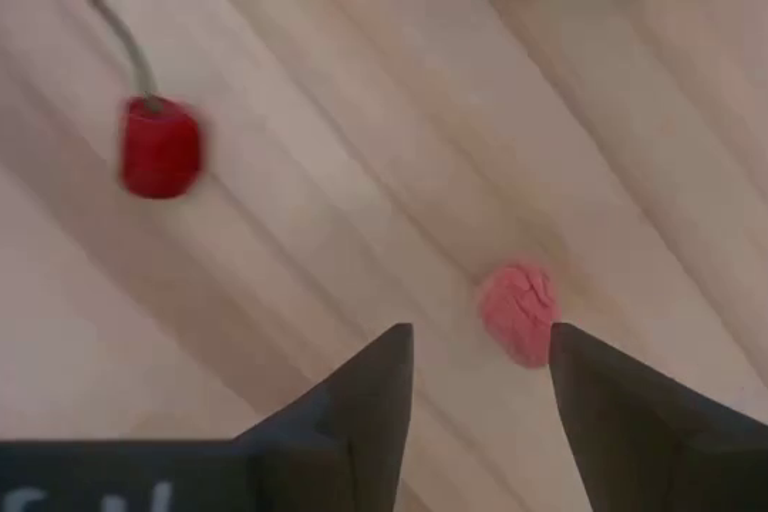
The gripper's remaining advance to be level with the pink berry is three centimetres.
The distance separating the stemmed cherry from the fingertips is eleven centimetres.
